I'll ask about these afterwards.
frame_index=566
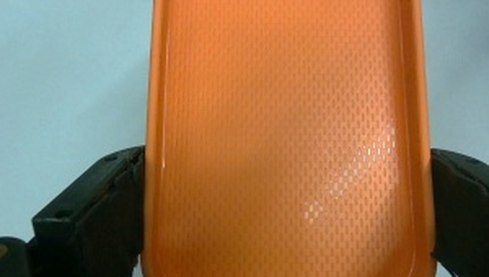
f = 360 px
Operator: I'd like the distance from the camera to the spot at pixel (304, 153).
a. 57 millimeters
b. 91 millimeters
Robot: b
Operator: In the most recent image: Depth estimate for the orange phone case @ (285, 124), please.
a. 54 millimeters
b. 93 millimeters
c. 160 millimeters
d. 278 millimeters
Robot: b
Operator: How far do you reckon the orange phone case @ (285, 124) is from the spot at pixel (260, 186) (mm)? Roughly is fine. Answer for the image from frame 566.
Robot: 18 millimeters
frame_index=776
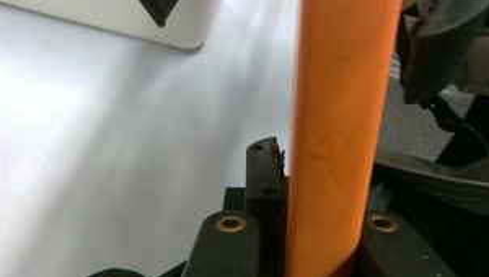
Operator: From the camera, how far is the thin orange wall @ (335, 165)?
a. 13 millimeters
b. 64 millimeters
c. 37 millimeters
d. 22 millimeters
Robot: b
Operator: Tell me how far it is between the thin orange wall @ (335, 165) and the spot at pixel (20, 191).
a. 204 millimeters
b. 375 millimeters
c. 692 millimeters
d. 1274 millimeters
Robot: a
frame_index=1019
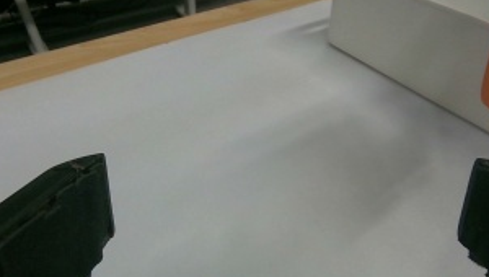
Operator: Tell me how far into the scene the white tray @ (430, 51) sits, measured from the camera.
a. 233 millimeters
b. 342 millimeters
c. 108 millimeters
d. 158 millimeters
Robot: b
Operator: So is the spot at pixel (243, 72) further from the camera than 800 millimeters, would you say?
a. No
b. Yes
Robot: a
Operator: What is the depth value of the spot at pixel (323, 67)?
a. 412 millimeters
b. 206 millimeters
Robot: a
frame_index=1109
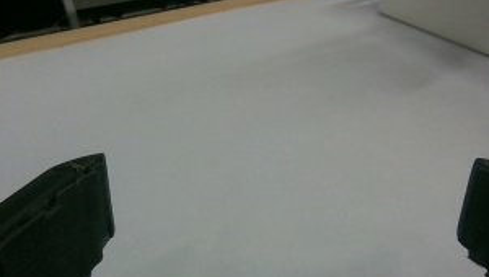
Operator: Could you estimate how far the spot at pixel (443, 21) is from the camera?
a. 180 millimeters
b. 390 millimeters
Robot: b
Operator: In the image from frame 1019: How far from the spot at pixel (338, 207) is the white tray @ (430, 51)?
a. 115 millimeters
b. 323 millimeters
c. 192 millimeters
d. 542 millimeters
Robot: c
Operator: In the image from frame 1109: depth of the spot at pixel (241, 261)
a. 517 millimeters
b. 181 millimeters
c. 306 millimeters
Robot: b
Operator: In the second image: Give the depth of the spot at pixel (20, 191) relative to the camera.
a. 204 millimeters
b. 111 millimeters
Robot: a
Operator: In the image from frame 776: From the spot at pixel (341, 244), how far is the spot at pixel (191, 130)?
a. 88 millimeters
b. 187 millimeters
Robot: b
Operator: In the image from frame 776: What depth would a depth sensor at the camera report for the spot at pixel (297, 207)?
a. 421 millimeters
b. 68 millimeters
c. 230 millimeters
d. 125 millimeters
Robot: b
